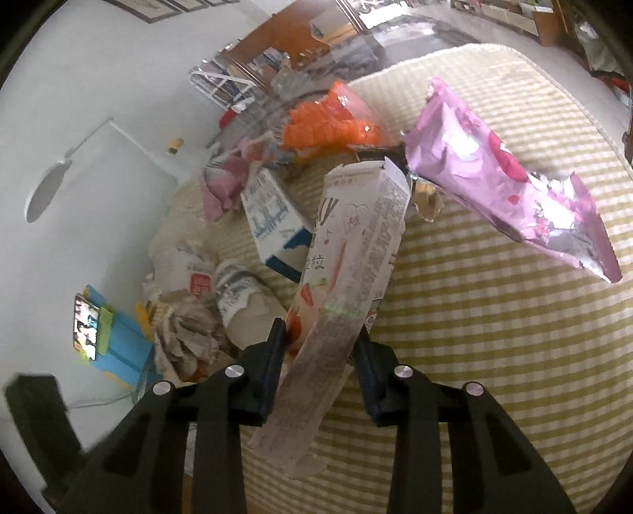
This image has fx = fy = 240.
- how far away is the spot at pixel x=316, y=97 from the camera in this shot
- The depth is 13.6 inches.
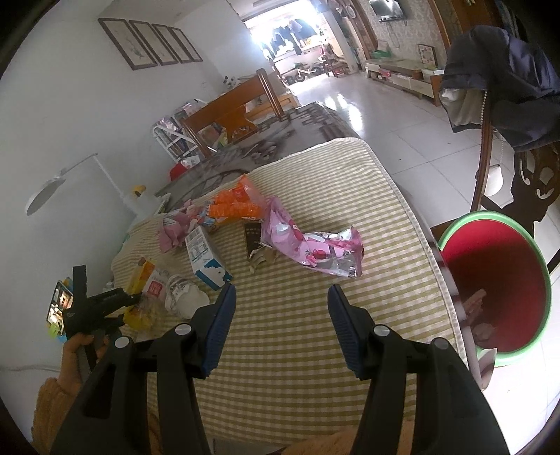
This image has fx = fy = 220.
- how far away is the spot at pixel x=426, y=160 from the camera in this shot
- The depth is 49.2 inches.
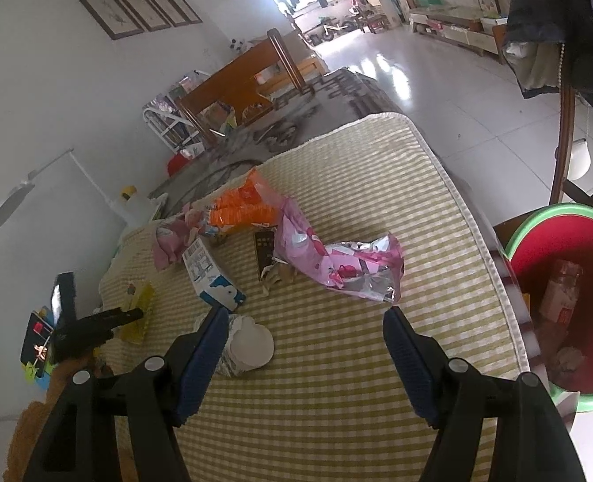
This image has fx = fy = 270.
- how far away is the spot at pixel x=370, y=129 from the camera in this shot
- The depth is 15.3 inches.
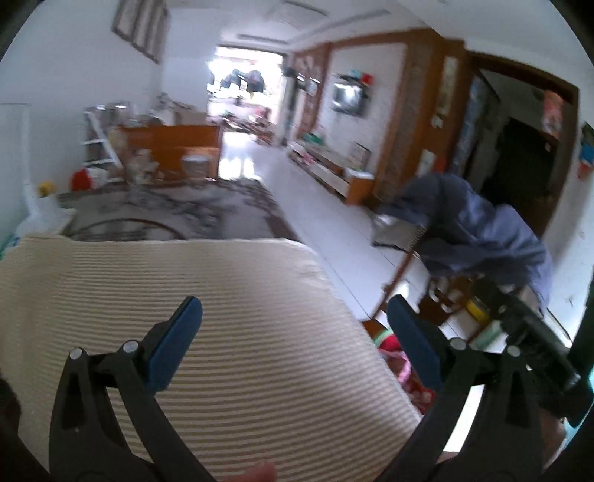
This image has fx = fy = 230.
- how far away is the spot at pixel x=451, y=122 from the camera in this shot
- The depth is 64.1 inches.
